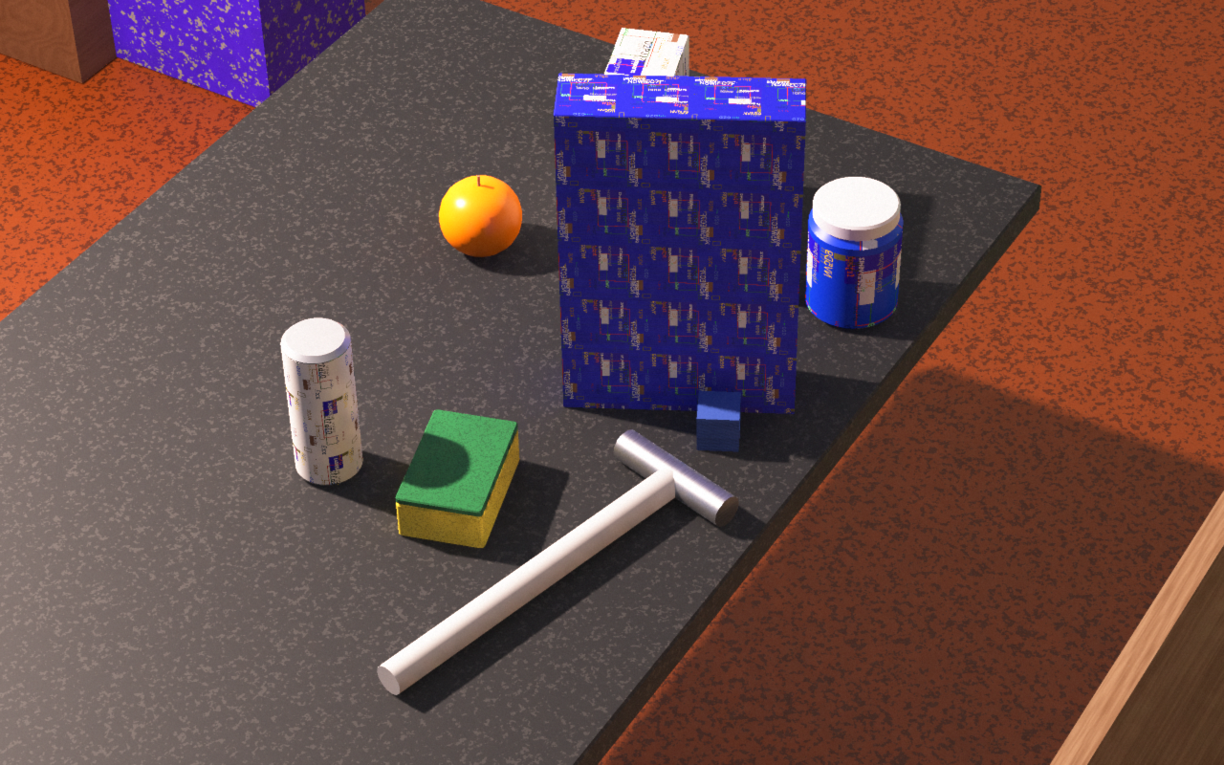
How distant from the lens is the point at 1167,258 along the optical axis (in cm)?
343.4

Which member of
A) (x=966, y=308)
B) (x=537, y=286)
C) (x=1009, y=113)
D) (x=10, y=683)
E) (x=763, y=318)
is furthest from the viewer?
(x=1009, y=113)

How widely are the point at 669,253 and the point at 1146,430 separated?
1.236 m

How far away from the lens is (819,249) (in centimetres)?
224.6

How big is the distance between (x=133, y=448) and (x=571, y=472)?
0.352 meters

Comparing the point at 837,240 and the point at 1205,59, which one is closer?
the point at 837,240

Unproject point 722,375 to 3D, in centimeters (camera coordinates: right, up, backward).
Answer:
(8.8, 0.6, -218.9)

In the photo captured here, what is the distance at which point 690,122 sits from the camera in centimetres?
202.9

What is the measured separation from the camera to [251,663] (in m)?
2.013

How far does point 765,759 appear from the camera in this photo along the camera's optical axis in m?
2.822

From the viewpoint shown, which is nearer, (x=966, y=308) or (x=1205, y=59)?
(x=966, y=308)

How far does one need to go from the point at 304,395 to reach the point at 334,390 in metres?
0.023

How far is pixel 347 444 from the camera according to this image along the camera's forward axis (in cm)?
213.2

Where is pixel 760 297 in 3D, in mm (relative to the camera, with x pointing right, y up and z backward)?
(116, 66, -2134)

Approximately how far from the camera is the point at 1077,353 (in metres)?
3.299

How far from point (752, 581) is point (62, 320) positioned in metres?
0.973

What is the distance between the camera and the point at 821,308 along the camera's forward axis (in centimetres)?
228.3
